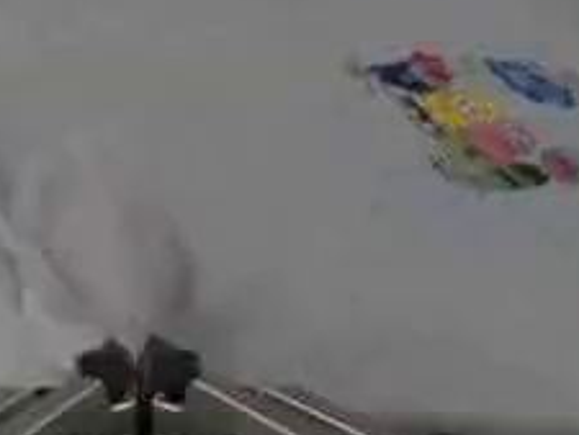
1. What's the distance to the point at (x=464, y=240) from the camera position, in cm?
40.9 cm
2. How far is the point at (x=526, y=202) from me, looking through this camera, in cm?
44.5 cm
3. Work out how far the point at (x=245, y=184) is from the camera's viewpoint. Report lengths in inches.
16.3 in
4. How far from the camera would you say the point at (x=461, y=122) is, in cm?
50.3 cm
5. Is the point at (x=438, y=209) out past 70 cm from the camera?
no
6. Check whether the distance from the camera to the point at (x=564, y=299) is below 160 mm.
no
